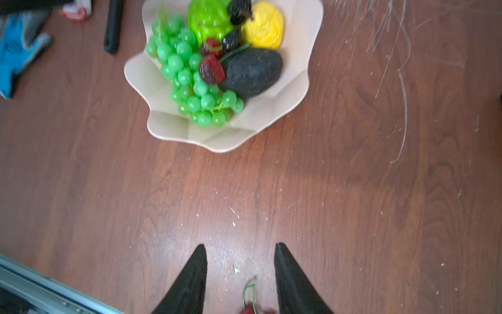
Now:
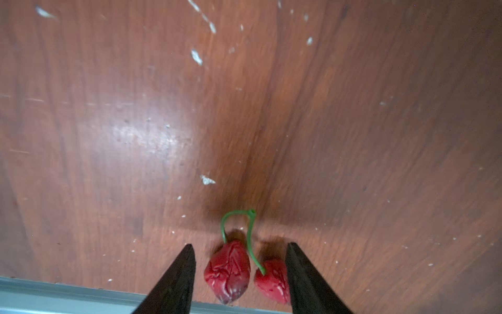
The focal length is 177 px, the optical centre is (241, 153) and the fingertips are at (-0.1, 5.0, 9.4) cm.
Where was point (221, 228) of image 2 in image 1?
[243, 299]
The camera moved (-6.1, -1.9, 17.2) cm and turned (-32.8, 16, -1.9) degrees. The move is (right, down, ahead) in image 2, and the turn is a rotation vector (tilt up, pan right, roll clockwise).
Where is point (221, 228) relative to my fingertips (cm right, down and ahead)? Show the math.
Match in image 1: (243, 299)
Lens distortion: small, but non-square pixels can throw off triangulation
Estimated depth ≈ 10.8 cm
Right of the camera ≈ -1.2 cm
Down from the camera ≈ 4.3 cm
Offset = (right, down, depth) − fingertips = (-1.2, 4.3, 10.8) − (-0.1, 5.0, 9.4) = (-1.1, -0.7, 1.4) cm
Between the fingers? no
